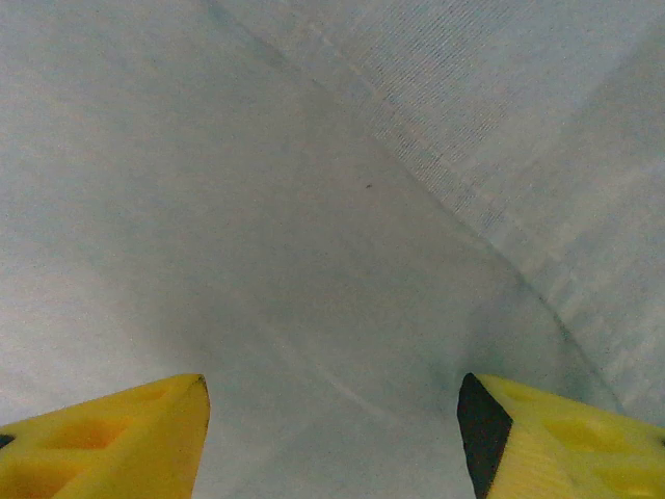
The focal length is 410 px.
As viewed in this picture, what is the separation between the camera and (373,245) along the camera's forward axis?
96 mm

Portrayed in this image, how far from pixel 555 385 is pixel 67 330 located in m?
0.130

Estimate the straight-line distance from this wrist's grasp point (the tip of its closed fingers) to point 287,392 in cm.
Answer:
2.2

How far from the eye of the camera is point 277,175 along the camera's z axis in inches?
3.62

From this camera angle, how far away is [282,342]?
0.106 m

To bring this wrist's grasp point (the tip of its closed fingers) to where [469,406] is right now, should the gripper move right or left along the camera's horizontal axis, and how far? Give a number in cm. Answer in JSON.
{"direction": "right", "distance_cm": 2.9}

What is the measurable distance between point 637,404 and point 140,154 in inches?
5.41

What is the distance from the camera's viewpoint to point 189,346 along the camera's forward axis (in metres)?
0.108

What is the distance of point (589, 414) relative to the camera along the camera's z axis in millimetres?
72

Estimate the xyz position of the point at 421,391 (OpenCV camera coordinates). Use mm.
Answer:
(24, 37, 107)

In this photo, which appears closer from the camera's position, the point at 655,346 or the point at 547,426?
the point at 547,426

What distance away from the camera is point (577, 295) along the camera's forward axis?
9.6 cm

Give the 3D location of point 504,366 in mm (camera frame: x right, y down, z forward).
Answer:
(44, 30, 103)

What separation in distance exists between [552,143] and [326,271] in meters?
0.057

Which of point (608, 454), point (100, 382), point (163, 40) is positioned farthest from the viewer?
point (100, 382)

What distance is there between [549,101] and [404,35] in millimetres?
33

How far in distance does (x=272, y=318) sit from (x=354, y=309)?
0.021m

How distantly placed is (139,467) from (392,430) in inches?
2.73

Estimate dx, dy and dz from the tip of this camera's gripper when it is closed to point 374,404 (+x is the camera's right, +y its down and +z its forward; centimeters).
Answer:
(1.1, 0.8, 1.6)

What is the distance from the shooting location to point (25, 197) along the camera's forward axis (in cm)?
9.8

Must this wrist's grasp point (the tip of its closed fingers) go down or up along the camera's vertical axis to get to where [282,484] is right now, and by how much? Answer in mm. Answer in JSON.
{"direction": "down", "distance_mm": 37}

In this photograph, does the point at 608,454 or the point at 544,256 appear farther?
the point at 544,256

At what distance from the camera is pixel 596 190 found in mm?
88

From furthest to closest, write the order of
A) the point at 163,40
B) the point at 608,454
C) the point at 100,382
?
1. the point at 100,382
2. the point at 163,40
3. the point at 608,454

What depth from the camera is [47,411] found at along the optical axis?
11.9 cm

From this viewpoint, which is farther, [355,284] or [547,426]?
[355,284]

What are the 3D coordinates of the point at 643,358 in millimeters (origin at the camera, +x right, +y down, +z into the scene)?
(77, 27, 100)
